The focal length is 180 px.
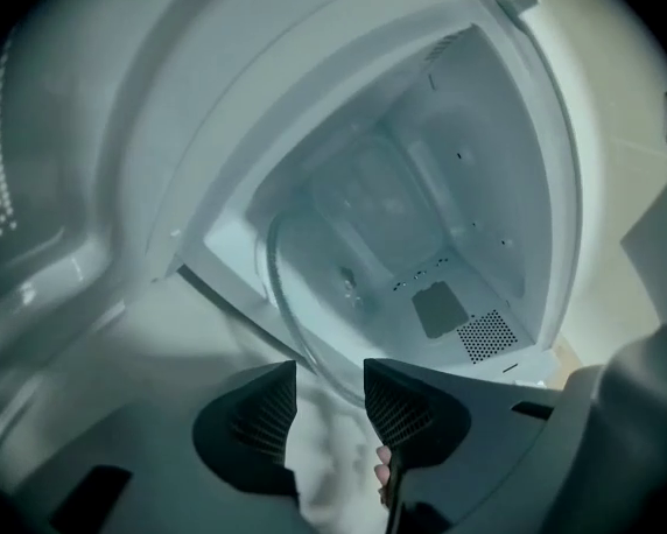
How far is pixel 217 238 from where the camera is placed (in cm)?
9.8

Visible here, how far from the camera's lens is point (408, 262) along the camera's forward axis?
0.365 m

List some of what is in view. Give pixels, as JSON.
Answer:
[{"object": "clear glass turntable plate", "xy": [306, 287]}, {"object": "mesh vent", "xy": [486, 331]}]

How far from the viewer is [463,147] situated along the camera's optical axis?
0.153 metres

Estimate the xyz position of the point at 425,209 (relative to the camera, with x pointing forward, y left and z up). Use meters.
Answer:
(0.306, -0.173, 0.111)

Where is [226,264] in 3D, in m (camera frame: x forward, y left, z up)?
(0.097, 0.064, 0.002)

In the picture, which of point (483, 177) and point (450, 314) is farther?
point (450, 314)

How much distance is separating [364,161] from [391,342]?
11.20 inches

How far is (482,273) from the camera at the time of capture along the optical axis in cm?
24.5

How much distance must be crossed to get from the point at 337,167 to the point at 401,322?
0.933 feet

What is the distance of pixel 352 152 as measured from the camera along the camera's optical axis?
25.3 cm

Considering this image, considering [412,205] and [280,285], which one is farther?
[412,205]

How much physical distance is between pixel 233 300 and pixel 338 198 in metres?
0.249

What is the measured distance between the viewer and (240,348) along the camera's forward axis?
0.396 feet

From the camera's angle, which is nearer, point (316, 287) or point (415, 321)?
point (316, 287)

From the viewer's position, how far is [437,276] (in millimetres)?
310

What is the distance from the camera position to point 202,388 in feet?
0.270

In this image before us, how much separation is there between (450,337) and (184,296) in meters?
0.306
